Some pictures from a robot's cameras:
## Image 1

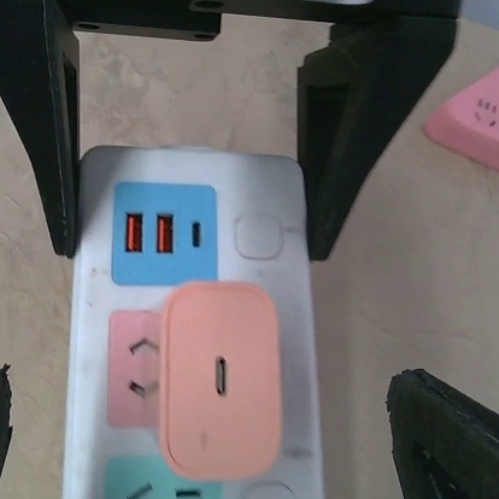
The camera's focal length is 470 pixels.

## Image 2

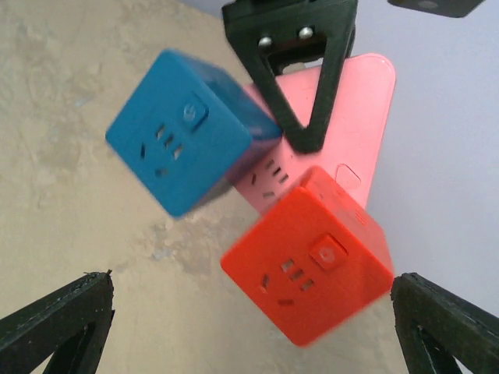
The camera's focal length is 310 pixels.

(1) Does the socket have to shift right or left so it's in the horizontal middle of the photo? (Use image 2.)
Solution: left
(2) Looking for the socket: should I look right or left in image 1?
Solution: left
